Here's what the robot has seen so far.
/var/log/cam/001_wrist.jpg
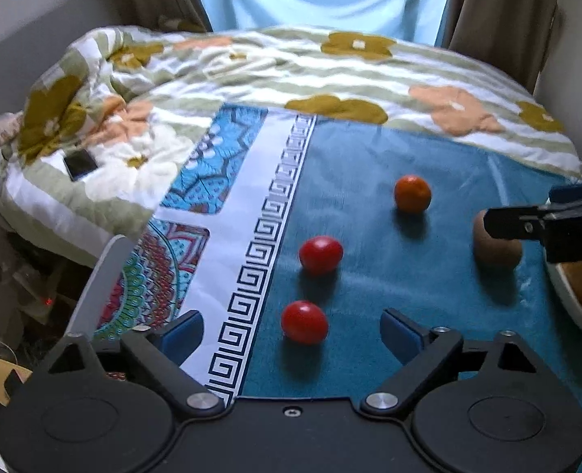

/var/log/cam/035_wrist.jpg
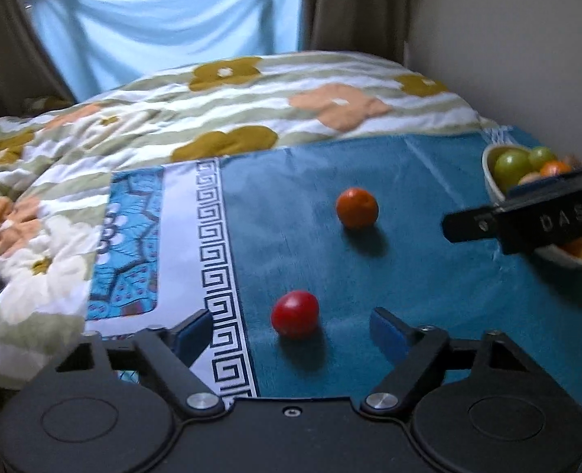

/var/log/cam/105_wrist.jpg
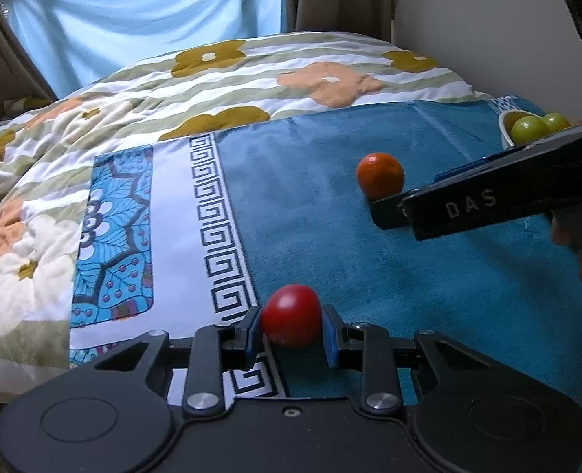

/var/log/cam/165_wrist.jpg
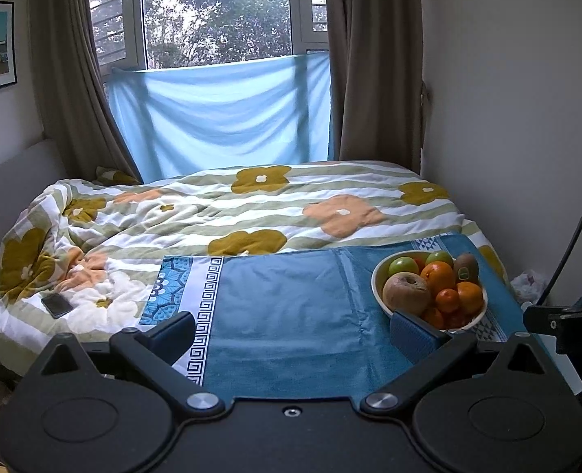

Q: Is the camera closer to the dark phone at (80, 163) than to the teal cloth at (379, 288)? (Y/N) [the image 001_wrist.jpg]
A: N
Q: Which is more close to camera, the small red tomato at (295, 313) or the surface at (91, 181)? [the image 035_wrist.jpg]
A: The closer one is the small red tomato at (295, 313).
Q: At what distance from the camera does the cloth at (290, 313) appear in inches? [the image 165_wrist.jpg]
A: 18 inches.
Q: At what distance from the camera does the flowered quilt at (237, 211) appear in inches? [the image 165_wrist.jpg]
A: About 46 inches from the camera.
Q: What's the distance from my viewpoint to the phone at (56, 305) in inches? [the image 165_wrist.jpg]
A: Roughly 29 inches.
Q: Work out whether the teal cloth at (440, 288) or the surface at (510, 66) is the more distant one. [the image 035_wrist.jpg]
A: The surface at (510, 66) is further.
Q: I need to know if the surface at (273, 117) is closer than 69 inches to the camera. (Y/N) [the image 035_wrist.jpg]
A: Y
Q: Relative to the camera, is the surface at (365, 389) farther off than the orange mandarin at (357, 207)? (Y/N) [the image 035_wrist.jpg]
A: N
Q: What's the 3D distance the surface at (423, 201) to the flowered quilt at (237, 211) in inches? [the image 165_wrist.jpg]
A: I'd say 29 inches.
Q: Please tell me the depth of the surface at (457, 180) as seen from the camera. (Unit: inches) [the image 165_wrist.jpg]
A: 51 inches.
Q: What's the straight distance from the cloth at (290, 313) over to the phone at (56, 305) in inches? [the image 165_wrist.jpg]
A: Somewhere around 31 inches.
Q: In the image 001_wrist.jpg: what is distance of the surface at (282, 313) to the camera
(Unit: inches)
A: Close to 8 inches.
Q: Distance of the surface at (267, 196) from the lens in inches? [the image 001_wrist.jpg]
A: Close to 11 inches.
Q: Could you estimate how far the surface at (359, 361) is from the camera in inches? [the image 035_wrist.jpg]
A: Looks like 7 inches.
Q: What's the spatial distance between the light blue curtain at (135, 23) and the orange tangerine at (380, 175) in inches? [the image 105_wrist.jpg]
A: Estimated: 57 inches.
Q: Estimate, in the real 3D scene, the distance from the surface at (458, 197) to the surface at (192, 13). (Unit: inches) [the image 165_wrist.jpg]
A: It's about 68 inches.
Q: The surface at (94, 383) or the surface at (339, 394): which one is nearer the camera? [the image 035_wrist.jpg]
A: The surface at (94, 383), I think.
